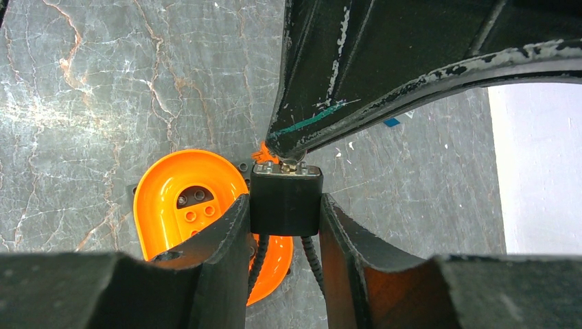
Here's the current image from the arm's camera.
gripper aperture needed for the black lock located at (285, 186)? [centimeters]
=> 3.2 cm
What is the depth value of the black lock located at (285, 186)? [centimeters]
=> 13.3 cm
